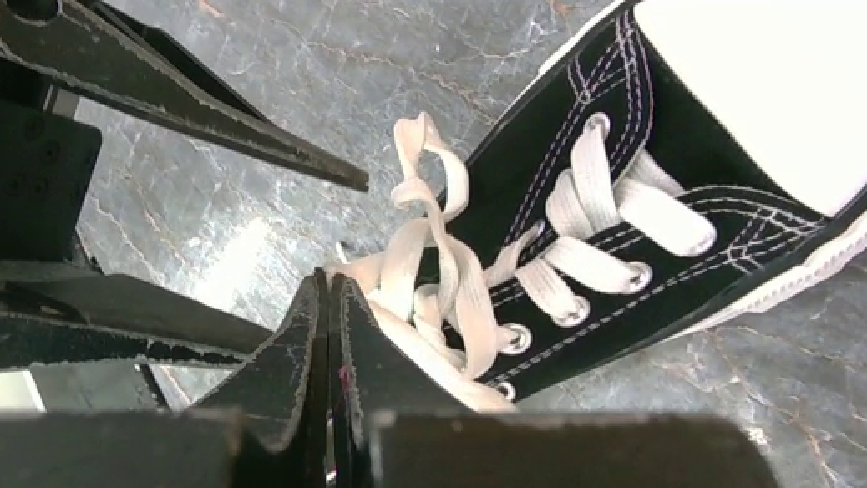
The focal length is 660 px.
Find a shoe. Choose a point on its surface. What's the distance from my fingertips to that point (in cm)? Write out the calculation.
Where the fingertips would meet: at (332, 291), depth ≈ 14.9 cm
Shoe: at (675, 181), depth ≈ 15.6 cm
Ahead = object depth - fingertip depth = 15.6 - 14.9 = 0.7 cm
Right of the fingertips ≈ 8.2 cm
Down from the fingertips ≈ -2.5 cm
Total distance = √(ahead² + right² + down²) = √(0.7² + 8.2² + (-2.5)²) = 8.6 cm
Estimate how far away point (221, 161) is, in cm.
33.6
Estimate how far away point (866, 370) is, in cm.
17.1
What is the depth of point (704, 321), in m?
0.169
